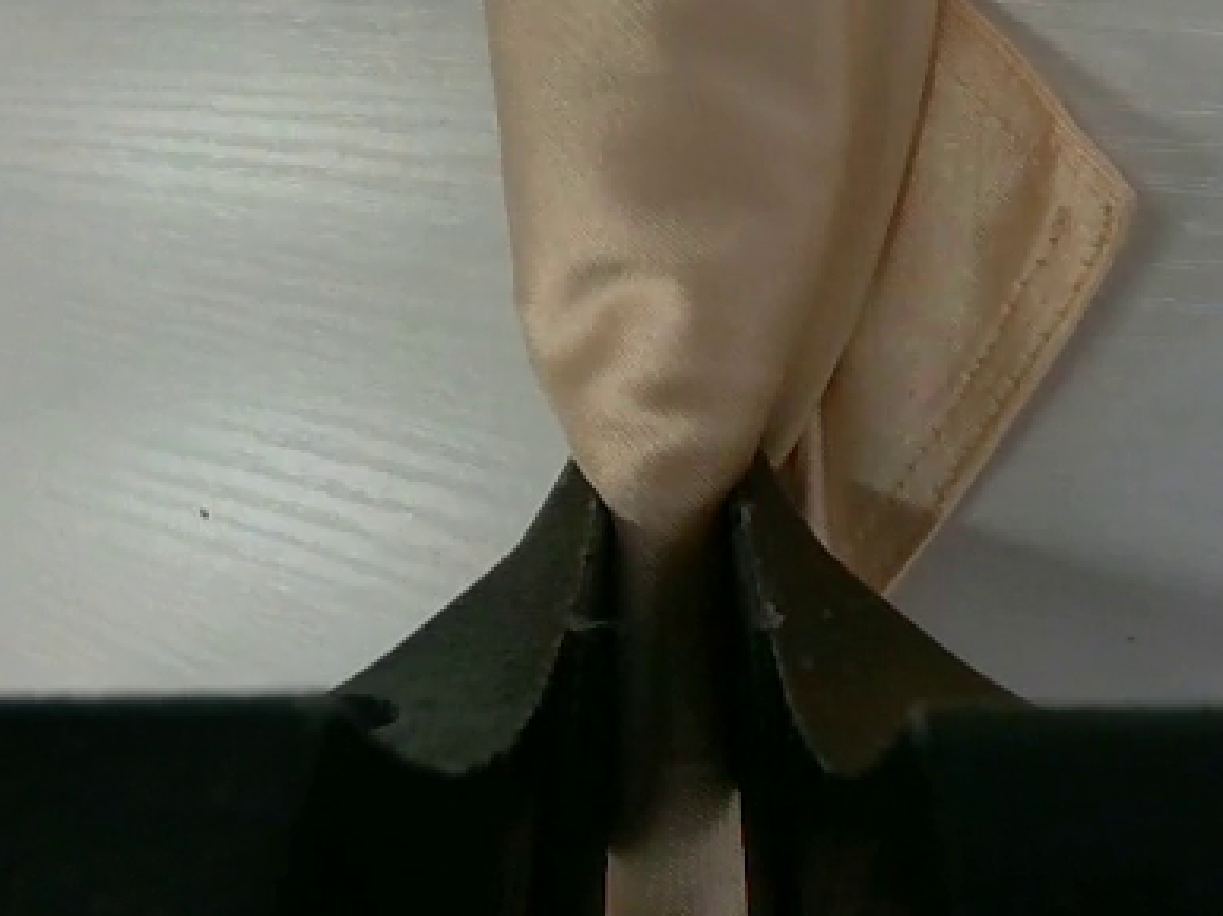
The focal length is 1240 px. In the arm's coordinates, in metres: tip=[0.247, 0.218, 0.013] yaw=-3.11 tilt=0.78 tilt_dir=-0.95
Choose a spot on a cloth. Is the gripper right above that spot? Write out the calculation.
Cloth: pixel (815, 229)
Going straight down, the gripper lands at: (708, 468)
Gap right in the image ≈ 0.021 m
Gap up in the image ≈ 0.034 m
Image right, in the arm's axes = (cos(yaw), sin(yaw)) = (cos(-3.11), sin(-3.11)) = (-1.000, -0.032)
Image up, in the arm's axes = (-sin(yaw), cos(yaw)) = (0.032, -1.000)
Move = gap right × image right + gap up × image up = 0.021 × (-1.000, -0.032) + 0.034 × (0.032, -1.000) = (-0.020, -0.035) m
Target = tip + move = (0.247, 0.218) + (-0.020, -0.035) = (0.227, 0.183) m
Distance to move = √((-0.020)² + (-0.035)²) = 0.040 m
Lined up (within 0.02 m)? 0.040 ≥ 0.02, so no
